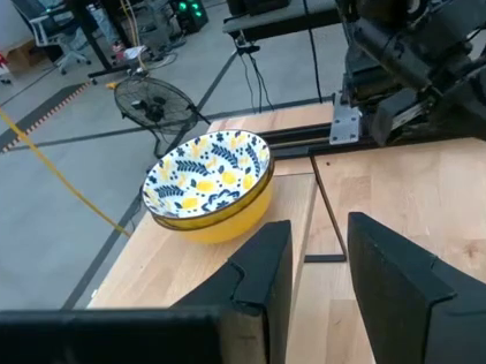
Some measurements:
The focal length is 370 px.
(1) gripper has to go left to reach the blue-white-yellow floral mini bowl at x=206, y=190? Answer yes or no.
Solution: yes
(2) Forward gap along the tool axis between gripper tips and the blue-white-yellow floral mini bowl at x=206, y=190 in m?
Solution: 0.24
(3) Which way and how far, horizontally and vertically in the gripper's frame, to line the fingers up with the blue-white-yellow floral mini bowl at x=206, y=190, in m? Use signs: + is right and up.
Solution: [-0.08, -0.10]
